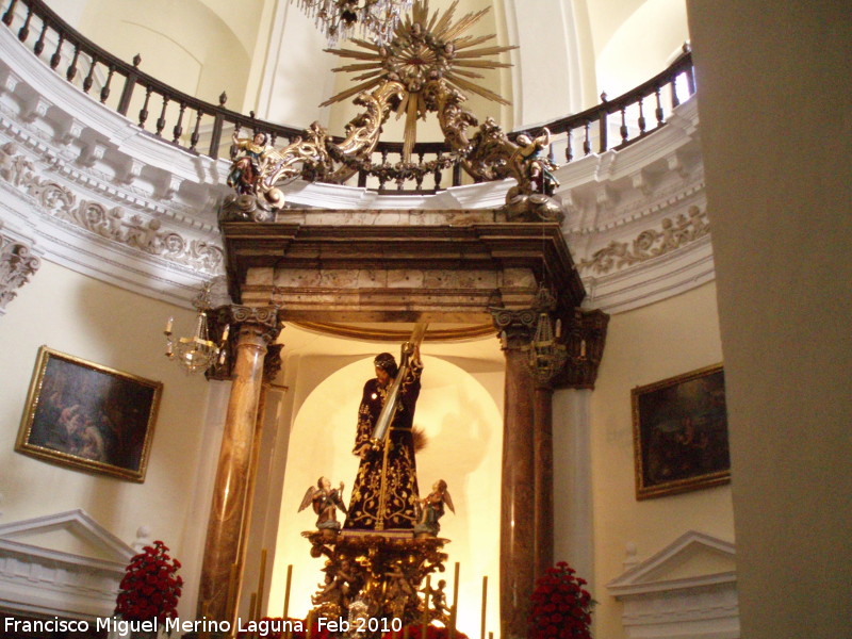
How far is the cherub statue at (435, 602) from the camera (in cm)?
768.0
